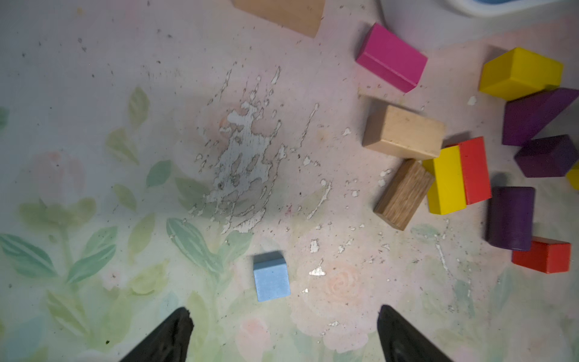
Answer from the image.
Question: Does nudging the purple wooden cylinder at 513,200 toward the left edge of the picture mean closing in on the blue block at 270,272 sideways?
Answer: yes

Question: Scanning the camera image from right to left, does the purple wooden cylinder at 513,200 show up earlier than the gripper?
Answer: yes

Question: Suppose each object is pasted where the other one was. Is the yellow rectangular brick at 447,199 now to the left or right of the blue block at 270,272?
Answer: left

